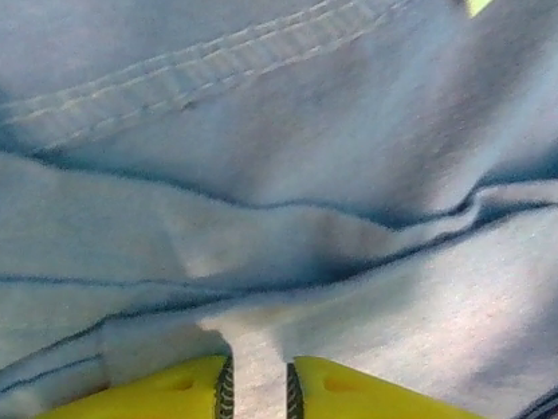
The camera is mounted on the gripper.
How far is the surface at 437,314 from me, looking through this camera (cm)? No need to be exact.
About 11 cm
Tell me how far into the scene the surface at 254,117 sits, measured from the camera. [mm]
About 70 mm
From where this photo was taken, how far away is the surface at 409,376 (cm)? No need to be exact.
About 12 cm
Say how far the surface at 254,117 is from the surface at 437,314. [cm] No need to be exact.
About 7 cm
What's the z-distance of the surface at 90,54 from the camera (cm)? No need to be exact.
About 6 cm
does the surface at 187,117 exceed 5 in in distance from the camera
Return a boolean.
False
